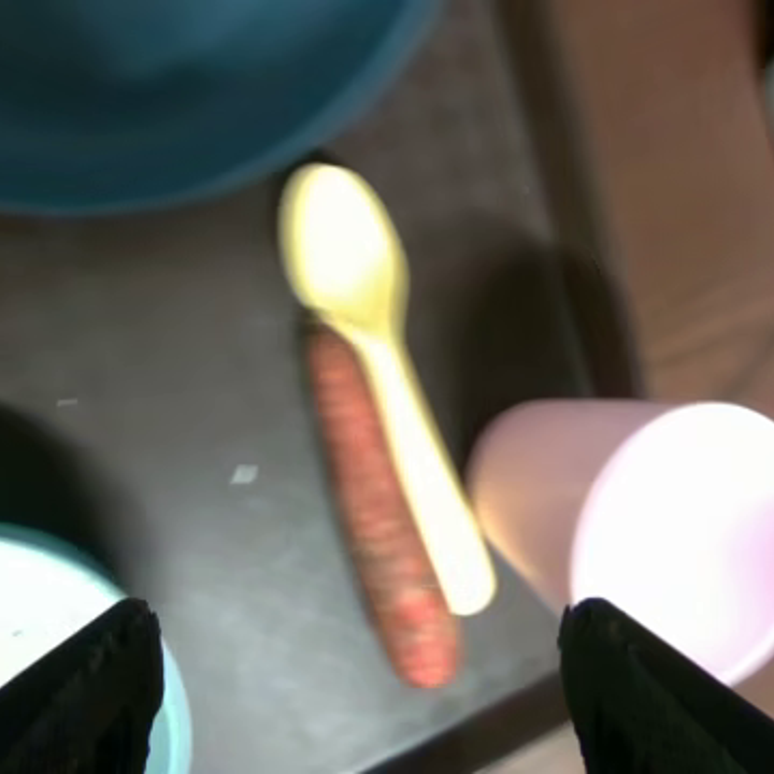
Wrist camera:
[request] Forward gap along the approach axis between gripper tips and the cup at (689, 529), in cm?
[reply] 9.2
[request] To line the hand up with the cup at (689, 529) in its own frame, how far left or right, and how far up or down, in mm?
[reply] right by 96 and down by 53
